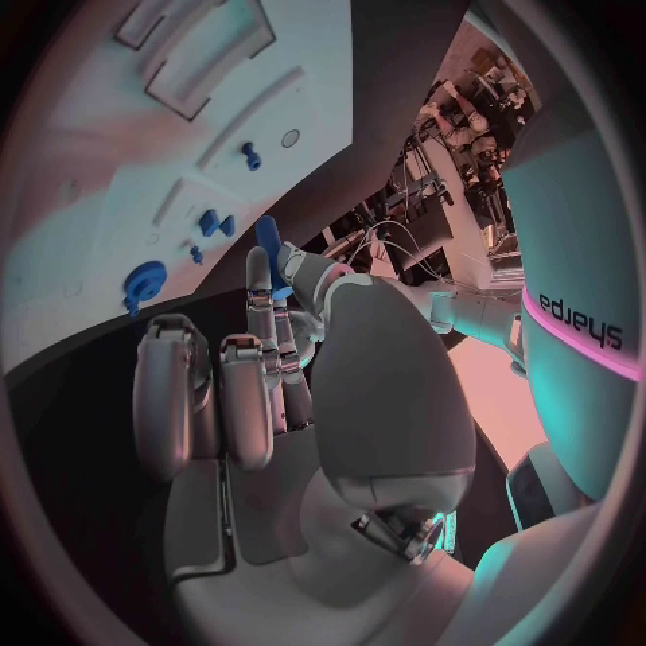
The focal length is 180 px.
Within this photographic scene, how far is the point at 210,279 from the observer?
375 millimetres

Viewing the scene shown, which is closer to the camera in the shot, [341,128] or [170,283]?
[341,128]

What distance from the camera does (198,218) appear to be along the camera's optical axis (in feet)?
0.567

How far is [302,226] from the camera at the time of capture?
491 mm

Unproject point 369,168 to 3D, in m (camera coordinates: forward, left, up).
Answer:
(0.374, -0.126, 0.302)

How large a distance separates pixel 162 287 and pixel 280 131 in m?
0.262

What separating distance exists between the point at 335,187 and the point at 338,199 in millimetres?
92

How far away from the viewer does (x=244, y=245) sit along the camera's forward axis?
1.154ft

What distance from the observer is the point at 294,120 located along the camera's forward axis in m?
0.136

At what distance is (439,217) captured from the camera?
1192 mm

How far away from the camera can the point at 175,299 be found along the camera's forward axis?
32.2cm

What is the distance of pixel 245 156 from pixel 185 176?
0.200ft

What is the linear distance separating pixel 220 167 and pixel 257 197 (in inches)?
3.70

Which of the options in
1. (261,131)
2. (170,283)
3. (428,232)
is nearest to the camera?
(261,131)

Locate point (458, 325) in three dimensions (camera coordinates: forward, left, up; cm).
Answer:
(38.4, -36.0, -0.5)

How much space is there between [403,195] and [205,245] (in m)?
1.399

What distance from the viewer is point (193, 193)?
13.8 cm

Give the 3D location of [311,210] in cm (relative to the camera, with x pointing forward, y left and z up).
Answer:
(42.4, 1.6, 22.5)

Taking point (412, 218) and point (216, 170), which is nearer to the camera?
point (216, 170)

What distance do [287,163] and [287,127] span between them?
0.058 metres

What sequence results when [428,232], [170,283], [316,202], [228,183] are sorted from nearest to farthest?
[228,183]
[170,283]
[316,202]
[428,232]

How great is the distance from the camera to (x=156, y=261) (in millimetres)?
175
